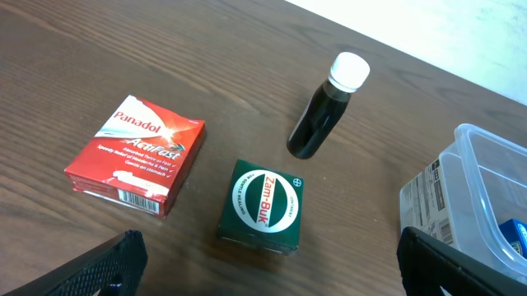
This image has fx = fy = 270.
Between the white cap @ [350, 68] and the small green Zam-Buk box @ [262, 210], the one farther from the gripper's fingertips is the white cap.
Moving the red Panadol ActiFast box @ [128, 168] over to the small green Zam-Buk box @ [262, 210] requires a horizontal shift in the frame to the right.
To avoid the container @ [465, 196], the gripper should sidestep left.
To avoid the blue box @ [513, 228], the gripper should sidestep left.
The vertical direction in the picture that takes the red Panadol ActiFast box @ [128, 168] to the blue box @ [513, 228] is down.
